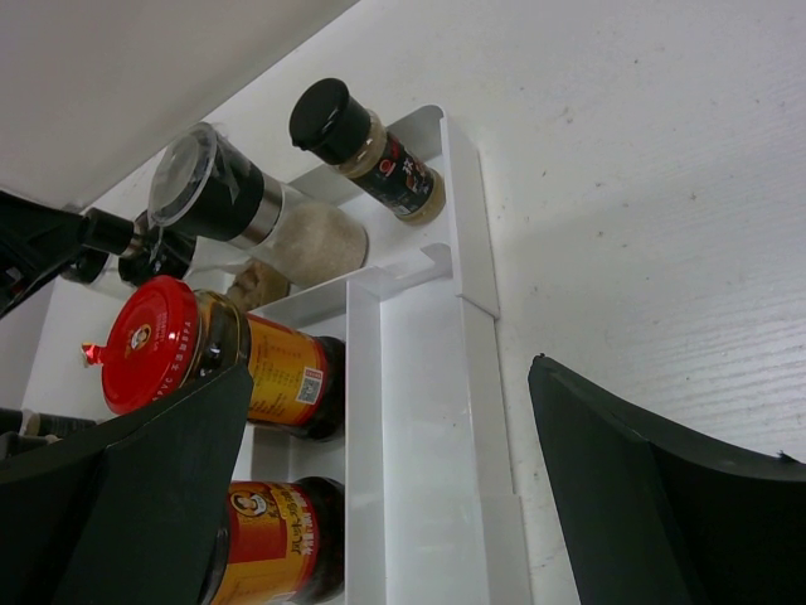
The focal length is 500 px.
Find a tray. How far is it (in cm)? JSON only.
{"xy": [421, 459], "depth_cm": 27.5}
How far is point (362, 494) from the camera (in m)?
0.266
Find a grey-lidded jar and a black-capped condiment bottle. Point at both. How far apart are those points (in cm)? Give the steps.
Grey-lidded jar: at (210, 194), depth ~ 25.9 cm
Black-capped condiment bottle: at (331, 125), depth ~ 25.1 cm
Difference in the image plane ~ 7.3 cm
Depth difference = 25.9 - 25.1 = 0.8 cm
Distance = sqrt(difference in the image plane**2 + depth difference**2) = sqrt(7.3**2 + 0.8**2) = 7.3 cm
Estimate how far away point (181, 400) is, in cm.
10.8
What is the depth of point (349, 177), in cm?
28.5
